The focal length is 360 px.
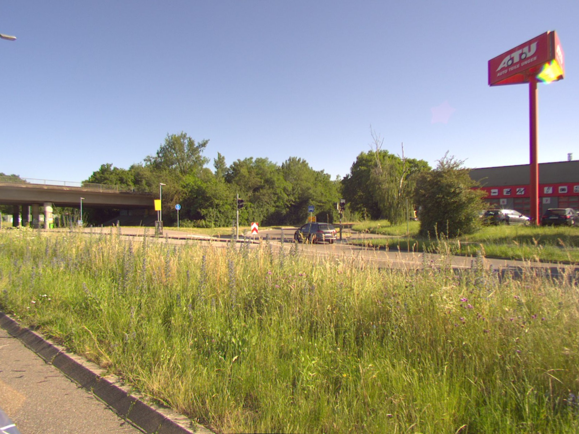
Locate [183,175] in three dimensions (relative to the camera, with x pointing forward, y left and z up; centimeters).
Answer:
(6458, 1944, 743)

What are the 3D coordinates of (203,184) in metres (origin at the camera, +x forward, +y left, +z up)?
(67.74, 16.38, 6.01)

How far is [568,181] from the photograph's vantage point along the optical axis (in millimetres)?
45453

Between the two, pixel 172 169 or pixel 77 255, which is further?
pixel 172 169

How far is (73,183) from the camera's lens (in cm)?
5503

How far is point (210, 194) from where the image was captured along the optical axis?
59.9 metres

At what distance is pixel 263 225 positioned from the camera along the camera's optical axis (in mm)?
70051

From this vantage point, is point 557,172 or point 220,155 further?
point 220,155

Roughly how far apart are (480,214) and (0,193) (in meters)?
60.2

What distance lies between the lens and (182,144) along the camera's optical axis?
6430cm

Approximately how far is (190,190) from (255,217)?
1292 centimetres

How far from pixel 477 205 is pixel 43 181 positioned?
56395mm

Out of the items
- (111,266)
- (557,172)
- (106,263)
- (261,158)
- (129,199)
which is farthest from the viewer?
(261,158)

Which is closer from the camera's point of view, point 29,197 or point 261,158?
point 29,197

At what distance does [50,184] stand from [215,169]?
102 feet

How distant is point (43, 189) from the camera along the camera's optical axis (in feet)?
170

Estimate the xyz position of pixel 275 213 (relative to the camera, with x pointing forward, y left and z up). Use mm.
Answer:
(73539, 2972, 615)

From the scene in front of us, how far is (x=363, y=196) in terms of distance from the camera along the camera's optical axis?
69.7 meters

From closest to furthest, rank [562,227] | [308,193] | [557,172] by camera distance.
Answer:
[562,227] → [557,172] → [308,193]

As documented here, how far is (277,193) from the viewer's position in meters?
70.9

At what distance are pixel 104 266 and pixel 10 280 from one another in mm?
1682

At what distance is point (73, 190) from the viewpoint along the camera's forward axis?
180 feet

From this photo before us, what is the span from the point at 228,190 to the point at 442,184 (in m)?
43.6
